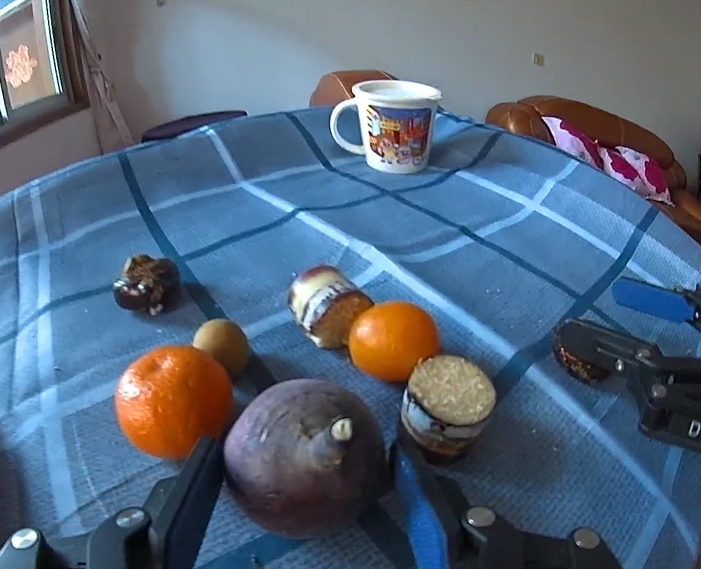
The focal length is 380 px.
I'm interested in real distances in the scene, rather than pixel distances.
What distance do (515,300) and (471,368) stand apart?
0.108 metres

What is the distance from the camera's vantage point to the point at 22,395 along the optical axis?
5.56 inches

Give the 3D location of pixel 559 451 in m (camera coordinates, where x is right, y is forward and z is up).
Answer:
(0.093, 0.133, -0.066)

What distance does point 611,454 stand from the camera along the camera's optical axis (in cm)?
12.8

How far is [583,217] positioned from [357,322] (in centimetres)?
28.2

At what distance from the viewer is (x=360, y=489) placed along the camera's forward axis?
0.276 feet

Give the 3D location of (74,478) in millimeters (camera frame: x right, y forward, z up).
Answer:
(-114, 109, -76)

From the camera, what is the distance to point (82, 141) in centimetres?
163.5

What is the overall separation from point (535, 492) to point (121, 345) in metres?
0.214

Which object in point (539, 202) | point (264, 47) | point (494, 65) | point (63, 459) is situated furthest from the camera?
point (494, 65)

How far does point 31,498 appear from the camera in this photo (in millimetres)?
96

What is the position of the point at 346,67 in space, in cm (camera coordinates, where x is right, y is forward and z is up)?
(1.9, 214.3, 140.9)

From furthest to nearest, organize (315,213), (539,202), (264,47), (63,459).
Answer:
(264,47), (539,202), (315,213), (63,459)

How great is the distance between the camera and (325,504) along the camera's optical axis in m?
0.080

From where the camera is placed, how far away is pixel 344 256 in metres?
0.248

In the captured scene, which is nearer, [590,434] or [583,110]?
[590,434]

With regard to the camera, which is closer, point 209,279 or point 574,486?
point 574,486

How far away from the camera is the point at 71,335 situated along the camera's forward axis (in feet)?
0.589

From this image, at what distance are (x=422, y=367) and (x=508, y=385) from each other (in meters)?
0.057

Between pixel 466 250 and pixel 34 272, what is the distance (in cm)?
34.7

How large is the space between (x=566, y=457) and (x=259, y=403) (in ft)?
0.425

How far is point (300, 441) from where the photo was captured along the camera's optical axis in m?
0.085

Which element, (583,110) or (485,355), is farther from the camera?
(583,110)
